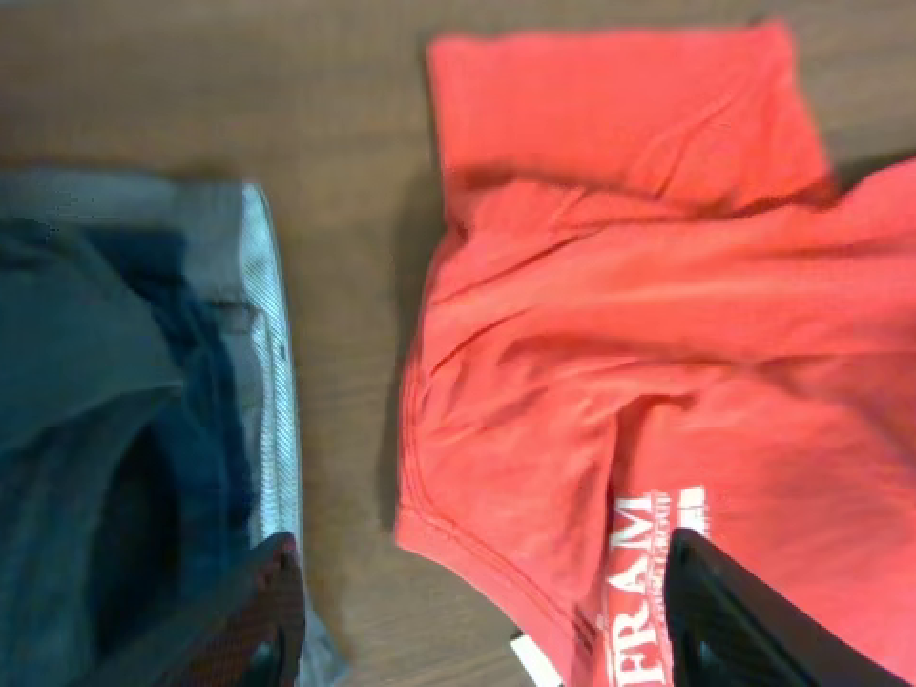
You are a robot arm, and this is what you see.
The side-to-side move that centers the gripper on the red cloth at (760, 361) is 15 cm to the right.
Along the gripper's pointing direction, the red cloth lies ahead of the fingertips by 24 cm.
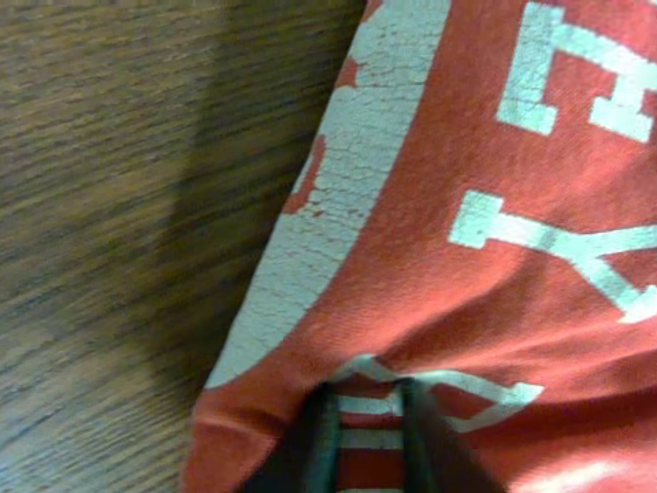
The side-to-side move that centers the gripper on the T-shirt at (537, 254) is 3 cm to the right.
